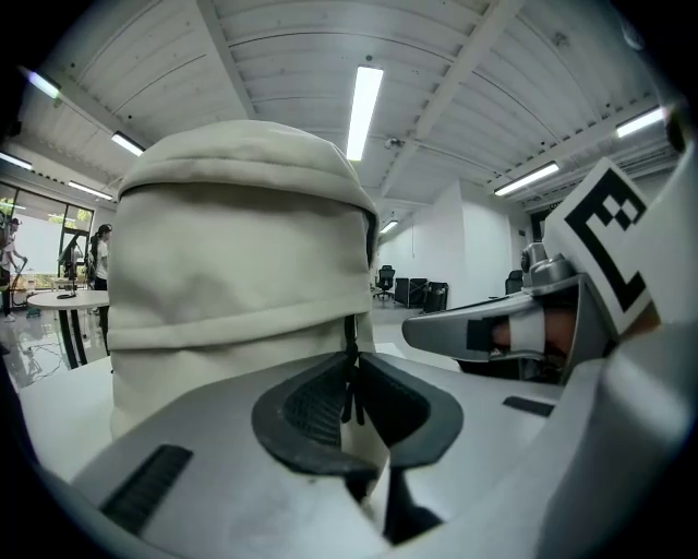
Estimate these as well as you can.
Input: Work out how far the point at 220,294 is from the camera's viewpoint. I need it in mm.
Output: Approximately 93 millimetres.
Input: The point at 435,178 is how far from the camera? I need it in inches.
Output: Approximately 106.9 inches.
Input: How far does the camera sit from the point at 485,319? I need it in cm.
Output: Approximately 7.9 centimetres.
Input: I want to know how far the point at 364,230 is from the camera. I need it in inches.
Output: Approximately 5.7 inches.
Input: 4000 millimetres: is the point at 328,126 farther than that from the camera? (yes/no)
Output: No.
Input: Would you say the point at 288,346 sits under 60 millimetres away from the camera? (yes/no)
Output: No.
